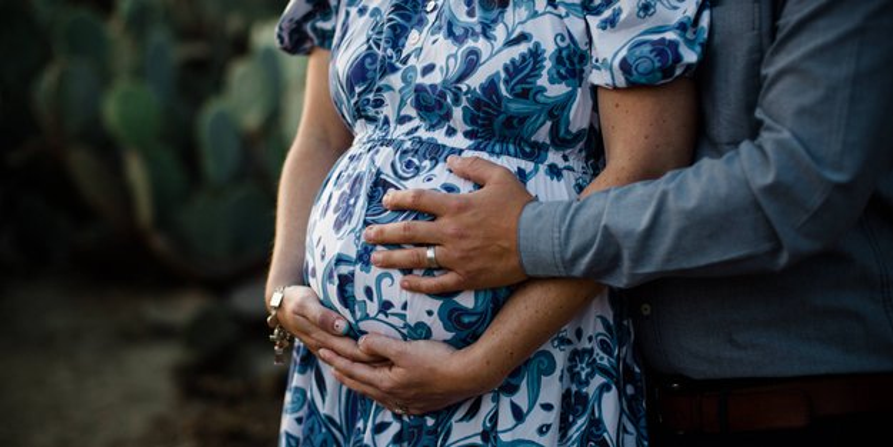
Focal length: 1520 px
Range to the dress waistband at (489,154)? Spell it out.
Five feet
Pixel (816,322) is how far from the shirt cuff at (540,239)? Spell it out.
One foot
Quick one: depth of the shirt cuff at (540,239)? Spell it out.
Five feet
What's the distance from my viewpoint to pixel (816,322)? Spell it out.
Five feet
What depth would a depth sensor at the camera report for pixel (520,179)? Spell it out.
Five feet
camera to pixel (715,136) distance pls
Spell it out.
Five feet
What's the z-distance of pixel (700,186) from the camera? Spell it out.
Five feet
